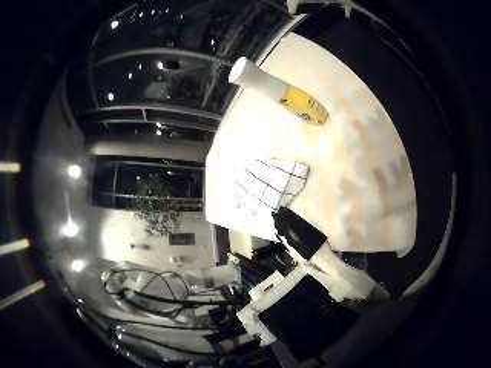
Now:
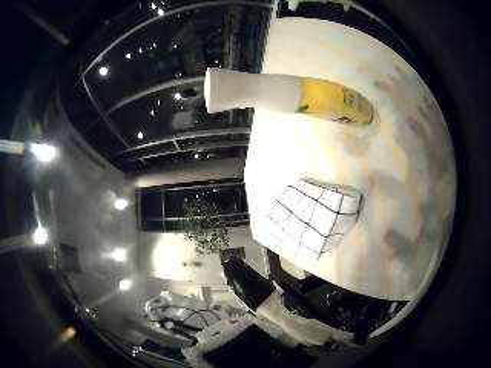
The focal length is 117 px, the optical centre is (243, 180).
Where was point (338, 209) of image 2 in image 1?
[292, 171]
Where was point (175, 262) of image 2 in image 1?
[123, 244]
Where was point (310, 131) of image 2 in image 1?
[280, 123]
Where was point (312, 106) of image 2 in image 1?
[289, 101]
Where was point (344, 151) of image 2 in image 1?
[301, 139]
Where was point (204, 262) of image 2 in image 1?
[153, 245]
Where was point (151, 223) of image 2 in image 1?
[101, 197]
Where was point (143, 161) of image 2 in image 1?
[105, 126]
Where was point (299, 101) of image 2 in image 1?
[283, 96]
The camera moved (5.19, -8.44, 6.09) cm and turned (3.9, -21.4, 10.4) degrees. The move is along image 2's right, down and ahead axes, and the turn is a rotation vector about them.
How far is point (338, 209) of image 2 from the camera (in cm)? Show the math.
Match in image 1: (292, 171)
Lens distortion: too large to triangulate
Depth ~ 16.0 cm
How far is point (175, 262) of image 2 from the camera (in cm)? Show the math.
Match in image 1: (123, 244)
Lens distortion: too large to triangulate
Depth ~ 256.0 cm
